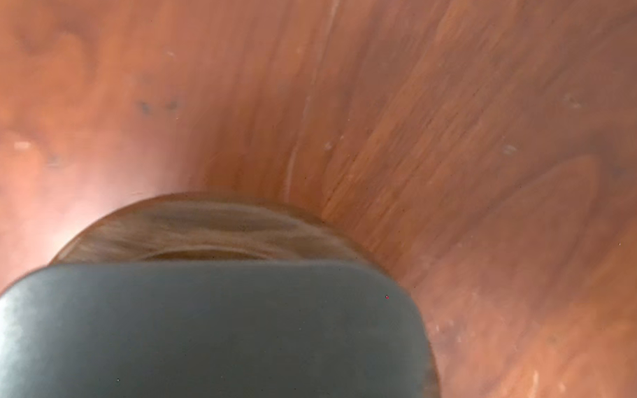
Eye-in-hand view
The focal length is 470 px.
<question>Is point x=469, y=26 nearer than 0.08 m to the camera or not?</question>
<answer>no</answer>
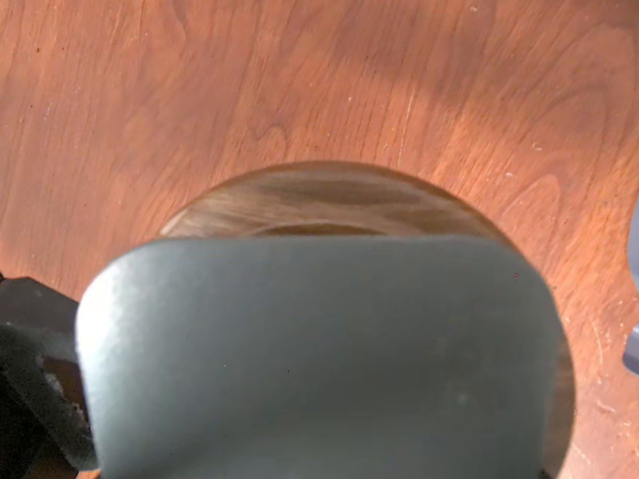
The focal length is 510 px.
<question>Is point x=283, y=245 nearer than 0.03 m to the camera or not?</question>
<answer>no</answer>
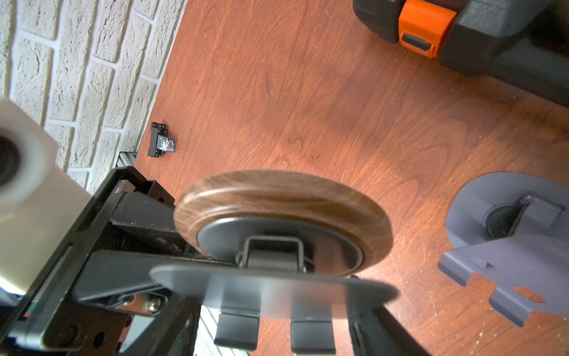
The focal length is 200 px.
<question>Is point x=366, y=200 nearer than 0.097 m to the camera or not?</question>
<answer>yes</answer>
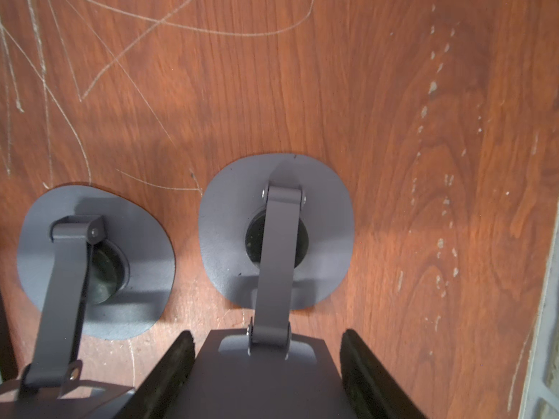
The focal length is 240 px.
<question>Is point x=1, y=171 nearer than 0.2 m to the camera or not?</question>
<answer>yes</answer>
